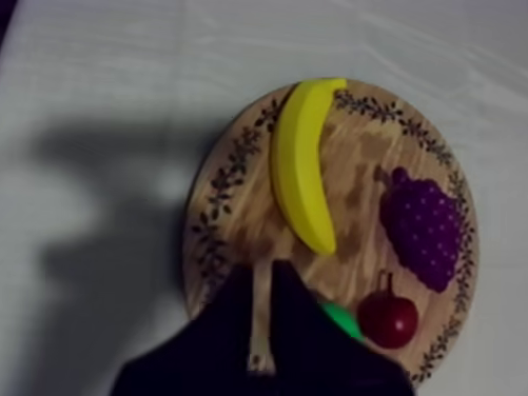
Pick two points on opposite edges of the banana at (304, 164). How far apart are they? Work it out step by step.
Actual size ≈ 12.2 cm
Edge pixels: (300, 238), (310, 80)
Apparent size = sqrt((310 - 300)^2 + (238 - 80)^2) = 158 px
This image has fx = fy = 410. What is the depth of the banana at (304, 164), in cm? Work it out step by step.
Distance from the camera = focal length * actual size / apparent size = 410 * 12.2 / 158 = 31.7 cm
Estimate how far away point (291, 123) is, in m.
0.29
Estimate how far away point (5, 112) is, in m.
0.24
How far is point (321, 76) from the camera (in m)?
0.35
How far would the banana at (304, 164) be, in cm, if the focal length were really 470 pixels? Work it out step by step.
Distance from the camera = focal length * actual size / apparent size = 470 * 12.2 / 158 = 36.3 cm
